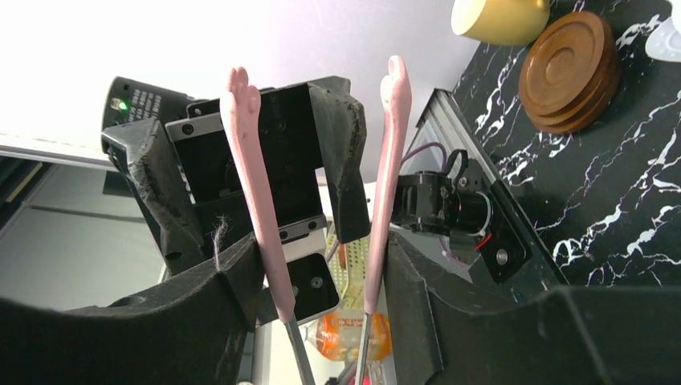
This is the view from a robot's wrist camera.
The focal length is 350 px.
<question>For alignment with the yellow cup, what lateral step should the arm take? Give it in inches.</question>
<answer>Estimate: 8.2 inches right.</answer>
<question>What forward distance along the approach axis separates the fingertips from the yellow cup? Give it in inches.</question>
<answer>About 14.1 inches.</answer>
